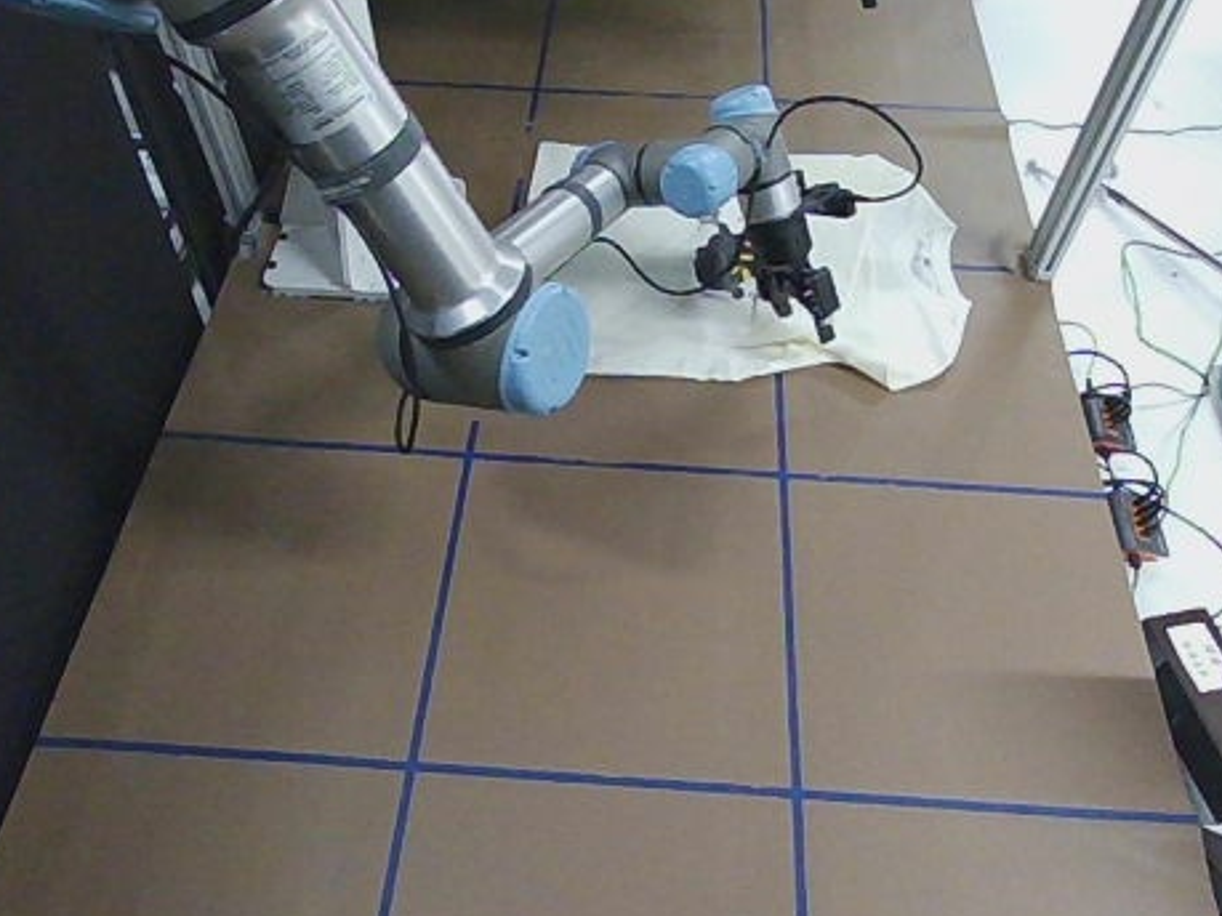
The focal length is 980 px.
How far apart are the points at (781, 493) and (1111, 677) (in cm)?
41.6
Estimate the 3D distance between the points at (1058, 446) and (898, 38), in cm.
94.1
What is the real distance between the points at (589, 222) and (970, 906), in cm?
80.8
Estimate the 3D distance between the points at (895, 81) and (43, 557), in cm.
152.2
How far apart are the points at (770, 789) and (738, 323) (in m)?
0.657
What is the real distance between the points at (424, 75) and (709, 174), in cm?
86.9
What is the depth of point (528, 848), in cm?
97.2
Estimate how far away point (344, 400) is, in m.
1.304
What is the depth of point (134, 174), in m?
1.231
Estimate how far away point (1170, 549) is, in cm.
128.7
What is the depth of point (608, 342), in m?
1.357
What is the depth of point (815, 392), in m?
1.316
